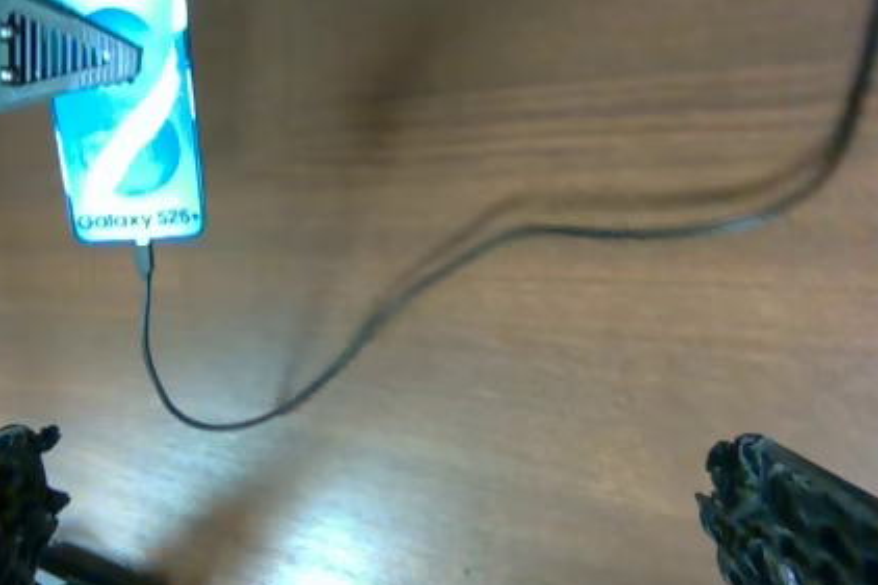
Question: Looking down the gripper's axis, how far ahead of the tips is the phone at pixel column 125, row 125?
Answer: The remaining forward travel before the fingers are even with the phone at pixel column 125, row 125 is 28.7 cm.

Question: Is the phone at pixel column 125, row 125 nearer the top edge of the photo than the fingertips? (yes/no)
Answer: Yes.

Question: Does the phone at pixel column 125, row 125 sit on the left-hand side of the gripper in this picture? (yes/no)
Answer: Yes.

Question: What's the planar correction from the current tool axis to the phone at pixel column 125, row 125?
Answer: To center the phone at pixel column 125, row 125 on the tool axis, the gripper moves 13.8 cm to the left and 3.5 cm down.

